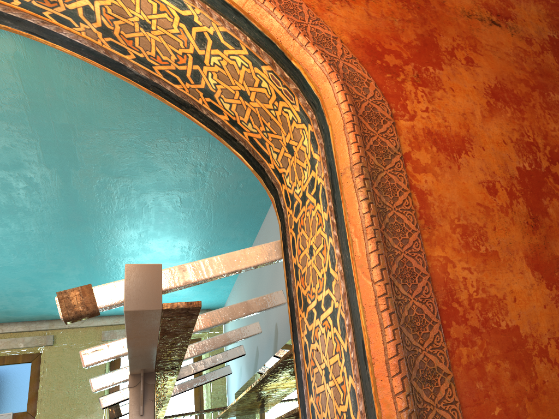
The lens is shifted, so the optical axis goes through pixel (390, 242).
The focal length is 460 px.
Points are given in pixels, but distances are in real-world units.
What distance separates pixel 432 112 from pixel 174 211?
4.08 meters

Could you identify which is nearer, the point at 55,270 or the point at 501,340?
the point at 501,340

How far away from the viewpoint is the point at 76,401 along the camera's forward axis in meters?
7.74

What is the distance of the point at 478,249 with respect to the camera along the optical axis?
2.39 metres

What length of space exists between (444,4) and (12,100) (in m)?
3.36

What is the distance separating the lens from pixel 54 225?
210 inches

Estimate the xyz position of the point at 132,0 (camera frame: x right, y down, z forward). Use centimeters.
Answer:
(-150, -138, 265)

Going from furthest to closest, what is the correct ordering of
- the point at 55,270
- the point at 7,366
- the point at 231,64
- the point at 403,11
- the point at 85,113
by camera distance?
the point at 7,366 → the point at 55,270 → the point at 85,113 → the point at 403,11 → the point at 231,64

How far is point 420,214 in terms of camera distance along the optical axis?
2323mm

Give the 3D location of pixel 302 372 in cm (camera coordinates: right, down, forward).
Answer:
(-51, 77, 274)

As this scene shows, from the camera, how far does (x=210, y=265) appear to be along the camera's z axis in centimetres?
302

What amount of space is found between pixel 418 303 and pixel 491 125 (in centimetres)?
137

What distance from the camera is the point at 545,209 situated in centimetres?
276

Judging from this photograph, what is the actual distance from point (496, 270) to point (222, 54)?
2016 millimetres

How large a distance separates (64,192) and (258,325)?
2.45m

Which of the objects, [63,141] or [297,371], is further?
[63,141]

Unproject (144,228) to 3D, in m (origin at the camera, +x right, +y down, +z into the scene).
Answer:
(-3.09, -0.17, 5.81)

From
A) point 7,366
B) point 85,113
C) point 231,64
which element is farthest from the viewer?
point 7,366

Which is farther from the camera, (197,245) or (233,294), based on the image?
(233,294)

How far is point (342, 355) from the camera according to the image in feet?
7.21

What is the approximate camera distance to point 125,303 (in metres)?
2.36

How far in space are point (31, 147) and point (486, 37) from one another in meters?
3.97

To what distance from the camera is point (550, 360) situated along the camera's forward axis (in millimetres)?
2288
